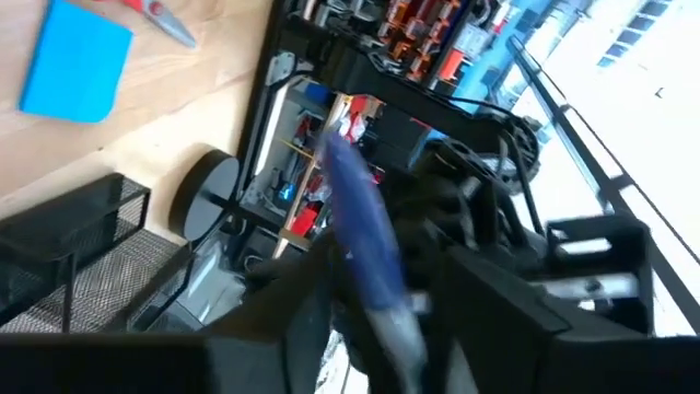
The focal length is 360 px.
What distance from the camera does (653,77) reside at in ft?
9.935

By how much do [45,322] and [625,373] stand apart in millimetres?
404

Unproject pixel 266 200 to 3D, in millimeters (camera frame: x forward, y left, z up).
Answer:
(4446, 1071, -26)

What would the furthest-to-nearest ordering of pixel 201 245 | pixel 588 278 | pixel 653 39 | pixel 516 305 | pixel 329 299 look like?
pixel 653 39, pixel 201 245, pixel 588 278, pixel 329 299, pixel 516 305

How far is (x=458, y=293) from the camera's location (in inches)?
3.64

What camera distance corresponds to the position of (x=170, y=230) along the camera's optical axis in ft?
1.758

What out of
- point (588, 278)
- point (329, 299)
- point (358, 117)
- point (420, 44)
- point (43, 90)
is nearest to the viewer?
point (329, 299)

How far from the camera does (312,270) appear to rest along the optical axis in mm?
85

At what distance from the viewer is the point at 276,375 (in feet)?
0.181

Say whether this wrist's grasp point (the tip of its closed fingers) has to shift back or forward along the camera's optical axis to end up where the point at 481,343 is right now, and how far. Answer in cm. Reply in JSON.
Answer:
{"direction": "back", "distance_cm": 2.9}

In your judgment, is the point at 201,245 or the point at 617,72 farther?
the point at 617,72

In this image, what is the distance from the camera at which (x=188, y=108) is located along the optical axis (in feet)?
1.392

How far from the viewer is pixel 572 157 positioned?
7.953 feet

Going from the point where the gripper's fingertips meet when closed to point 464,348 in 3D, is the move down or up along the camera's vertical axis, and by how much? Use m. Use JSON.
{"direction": "down", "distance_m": 0.020}

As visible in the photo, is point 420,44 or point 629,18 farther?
point 629,18

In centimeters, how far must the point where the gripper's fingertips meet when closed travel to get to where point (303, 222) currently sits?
291.0

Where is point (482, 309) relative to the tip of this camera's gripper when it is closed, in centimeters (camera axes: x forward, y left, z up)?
(-2.9, -1.9, -0.6)

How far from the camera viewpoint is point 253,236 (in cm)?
320.6

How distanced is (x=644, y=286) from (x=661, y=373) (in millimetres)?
135

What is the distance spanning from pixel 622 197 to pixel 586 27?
2753 mm

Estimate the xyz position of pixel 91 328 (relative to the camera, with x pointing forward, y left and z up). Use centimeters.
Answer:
(30.0, 22.3, -11.1)

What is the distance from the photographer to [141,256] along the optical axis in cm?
35.6

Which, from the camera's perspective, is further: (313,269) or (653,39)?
(653,39)

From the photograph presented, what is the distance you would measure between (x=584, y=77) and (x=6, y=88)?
4.441 meters

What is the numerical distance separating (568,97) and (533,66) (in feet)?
3.793

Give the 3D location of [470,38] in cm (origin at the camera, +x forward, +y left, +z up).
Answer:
(196.0, -66.5, 89.1)
